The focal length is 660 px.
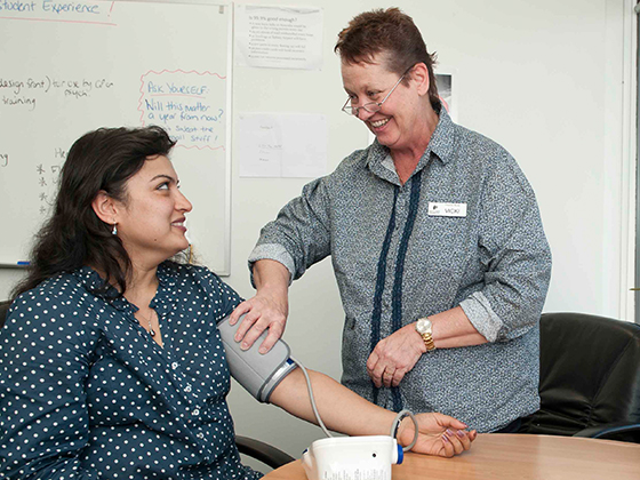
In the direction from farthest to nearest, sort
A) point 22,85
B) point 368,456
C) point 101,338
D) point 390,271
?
1. point 22,85
2. point 390,271
3. point 101,338
4. point 368,456

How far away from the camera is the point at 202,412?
1406mm

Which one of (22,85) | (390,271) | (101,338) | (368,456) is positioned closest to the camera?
(368,456)

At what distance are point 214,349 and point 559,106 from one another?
2.00 metres

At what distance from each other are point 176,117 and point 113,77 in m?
0.31

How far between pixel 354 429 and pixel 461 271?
43 centimetres

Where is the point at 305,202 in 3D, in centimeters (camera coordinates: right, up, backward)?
(-4, 10, -182)

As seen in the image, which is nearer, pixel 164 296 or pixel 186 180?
pixel 164 296

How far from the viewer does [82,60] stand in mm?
2752

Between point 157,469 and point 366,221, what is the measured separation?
75 centimetres

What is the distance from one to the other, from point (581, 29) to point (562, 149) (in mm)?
518

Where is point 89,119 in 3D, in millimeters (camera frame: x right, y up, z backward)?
(-946, 496, -2753)

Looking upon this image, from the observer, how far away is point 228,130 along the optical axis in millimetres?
2741

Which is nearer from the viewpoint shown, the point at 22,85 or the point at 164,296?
the point at 164,296

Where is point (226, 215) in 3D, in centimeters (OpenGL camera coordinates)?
(-39, 10, -276)

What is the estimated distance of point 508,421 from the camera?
58.5 inches

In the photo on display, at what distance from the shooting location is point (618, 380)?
1880 millimetres

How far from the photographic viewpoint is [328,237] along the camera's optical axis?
5.98 feet

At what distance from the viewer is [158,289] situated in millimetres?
1525

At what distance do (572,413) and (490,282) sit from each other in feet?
2.51

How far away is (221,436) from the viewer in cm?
145

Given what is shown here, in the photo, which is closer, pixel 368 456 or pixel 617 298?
pixel 368 456

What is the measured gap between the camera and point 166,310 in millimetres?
1489
